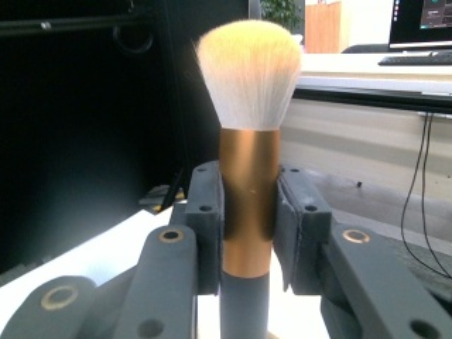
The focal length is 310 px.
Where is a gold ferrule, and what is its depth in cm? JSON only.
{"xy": [247, 158], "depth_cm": 7.9}
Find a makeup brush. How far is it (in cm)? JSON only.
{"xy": [247, 51], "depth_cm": 7.4}
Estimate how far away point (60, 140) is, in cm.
118.0
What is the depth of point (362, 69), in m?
1.23
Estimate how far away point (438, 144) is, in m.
1.14
